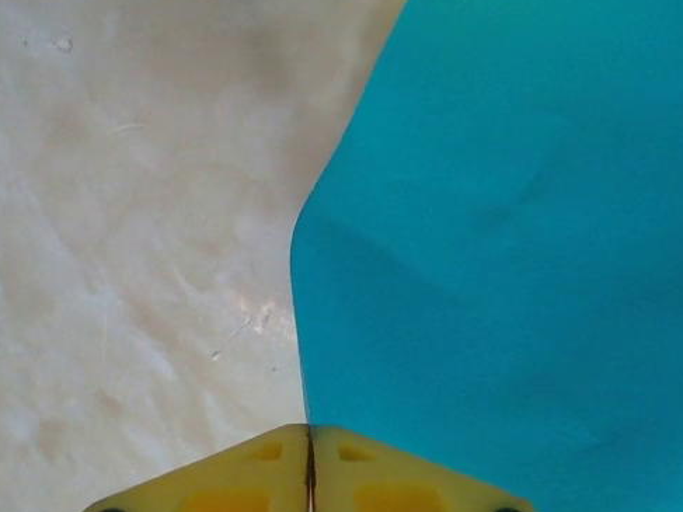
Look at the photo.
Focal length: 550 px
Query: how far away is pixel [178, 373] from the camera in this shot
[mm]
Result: 143 millimetres.
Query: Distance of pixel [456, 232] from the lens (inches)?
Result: 4.4 inches.
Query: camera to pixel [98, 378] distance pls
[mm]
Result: 154 millimetres.
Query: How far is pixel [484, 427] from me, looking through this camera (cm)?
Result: 11.3 centimetres.
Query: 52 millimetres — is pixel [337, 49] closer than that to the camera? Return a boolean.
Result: False
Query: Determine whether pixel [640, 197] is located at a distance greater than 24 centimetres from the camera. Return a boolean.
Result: False
